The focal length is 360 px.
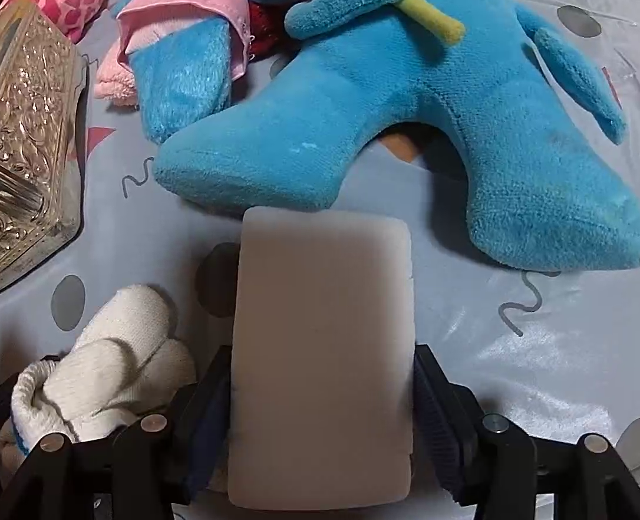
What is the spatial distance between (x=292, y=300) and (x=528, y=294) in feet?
0.284

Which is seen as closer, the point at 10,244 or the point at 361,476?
the point at 361,476

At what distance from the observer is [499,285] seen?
0.122 m

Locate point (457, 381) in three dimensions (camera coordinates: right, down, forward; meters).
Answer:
(0.049, 0.043, 0.117)

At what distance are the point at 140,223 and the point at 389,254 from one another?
0.412ft

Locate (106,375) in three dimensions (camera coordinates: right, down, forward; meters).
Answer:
(-0.086, 0.047, 0.123)

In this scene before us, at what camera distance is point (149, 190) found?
0.172 meters

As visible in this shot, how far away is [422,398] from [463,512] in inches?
2.27

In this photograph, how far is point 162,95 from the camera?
0.126m

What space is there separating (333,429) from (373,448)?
14mm

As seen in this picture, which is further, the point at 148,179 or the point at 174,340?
the point at 148,179

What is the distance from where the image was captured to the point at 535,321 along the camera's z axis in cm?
11.5

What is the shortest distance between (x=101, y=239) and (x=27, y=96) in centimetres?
10.7

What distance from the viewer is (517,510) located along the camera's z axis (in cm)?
4.7

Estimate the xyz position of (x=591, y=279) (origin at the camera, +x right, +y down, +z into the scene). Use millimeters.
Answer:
(106, 8, 113)

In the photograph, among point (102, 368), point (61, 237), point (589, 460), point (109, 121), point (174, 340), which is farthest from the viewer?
point (109, 121)

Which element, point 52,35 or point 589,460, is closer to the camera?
point 589,460

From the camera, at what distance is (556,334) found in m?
0.112

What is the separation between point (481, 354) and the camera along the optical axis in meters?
0.118

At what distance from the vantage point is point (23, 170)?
5.63 inches

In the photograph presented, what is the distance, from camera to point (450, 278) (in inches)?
5.02

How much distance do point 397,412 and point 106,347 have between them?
113 millimetres

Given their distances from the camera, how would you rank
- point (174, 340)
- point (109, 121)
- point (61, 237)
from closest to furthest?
1. point (174, 340)
2. point (61, 237)
3. point (109, 121)
